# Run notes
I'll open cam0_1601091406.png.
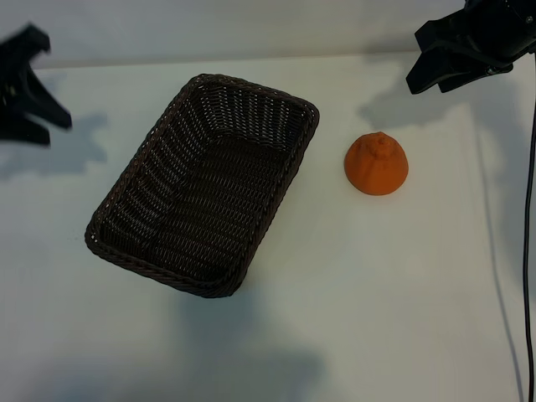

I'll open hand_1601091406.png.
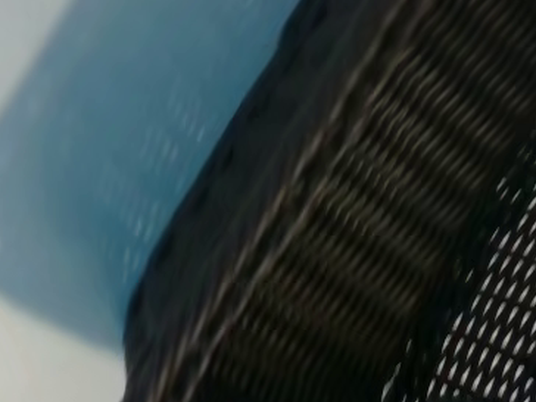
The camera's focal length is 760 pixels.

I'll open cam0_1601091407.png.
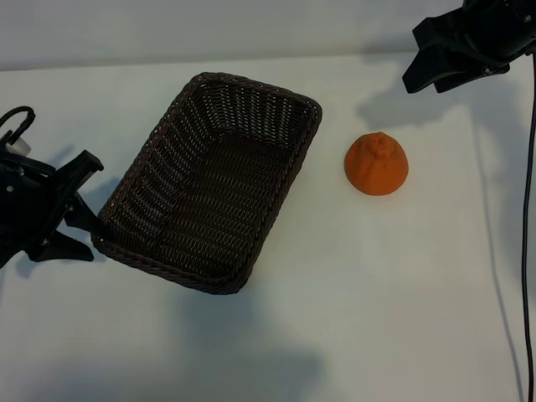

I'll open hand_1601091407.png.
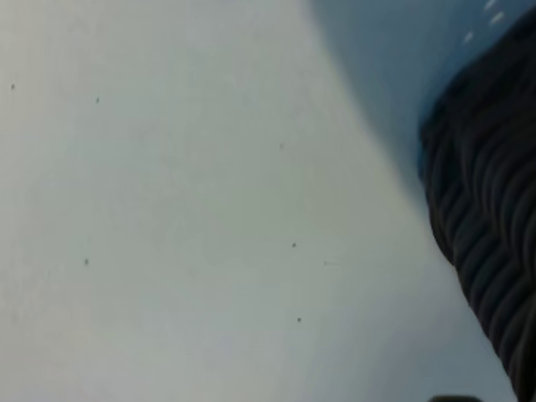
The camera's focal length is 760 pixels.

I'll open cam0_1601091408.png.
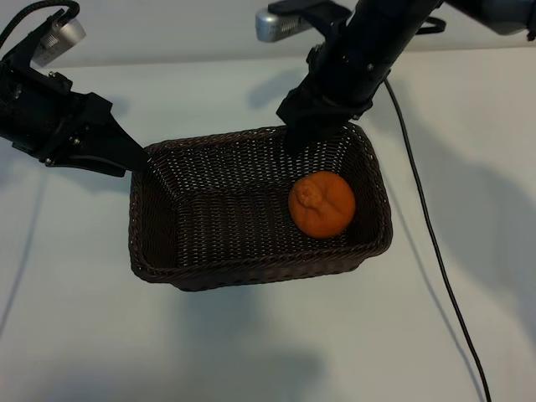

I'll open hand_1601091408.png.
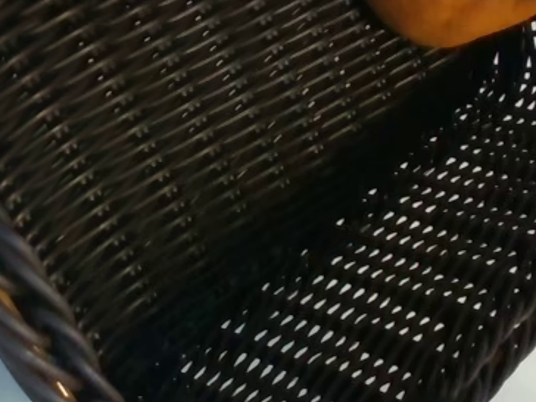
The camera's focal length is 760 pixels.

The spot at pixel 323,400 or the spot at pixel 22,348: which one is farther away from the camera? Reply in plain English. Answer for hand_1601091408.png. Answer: I'd go with the spot at pixel 323,400.
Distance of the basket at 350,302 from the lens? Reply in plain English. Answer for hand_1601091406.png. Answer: Close to 311 mm.
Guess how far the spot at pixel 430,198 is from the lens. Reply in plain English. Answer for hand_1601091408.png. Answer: Maybe 282 mm.
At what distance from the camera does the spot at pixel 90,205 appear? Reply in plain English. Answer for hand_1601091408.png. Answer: 227 mm from the camera.
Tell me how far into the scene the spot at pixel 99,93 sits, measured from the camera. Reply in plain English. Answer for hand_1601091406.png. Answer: Maybe 253 mm.
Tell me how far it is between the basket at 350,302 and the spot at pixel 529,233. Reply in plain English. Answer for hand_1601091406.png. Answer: It comes to 84 mm.
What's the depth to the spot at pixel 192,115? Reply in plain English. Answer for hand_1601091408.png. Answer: It's about 243 mm away.
